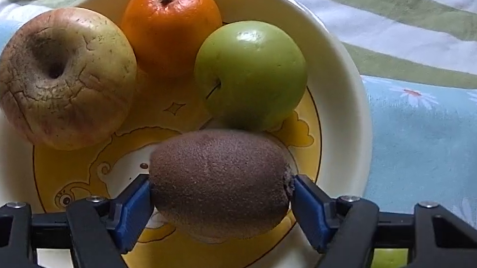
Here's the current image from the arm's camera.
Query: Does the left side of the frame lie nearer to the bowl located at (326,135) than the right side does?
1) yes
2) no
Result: 2) no
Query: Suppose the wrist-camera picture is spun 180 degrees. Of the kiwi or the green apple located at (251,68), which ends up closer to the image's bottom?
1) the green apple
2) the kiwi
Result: 1) the green apple
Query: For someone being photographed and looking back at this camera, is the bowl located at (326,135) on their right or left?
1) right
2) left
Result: 2) left
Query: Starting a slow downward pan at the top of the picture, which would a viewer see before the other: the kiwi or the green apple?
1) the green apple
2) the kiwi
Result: 1) the green apple
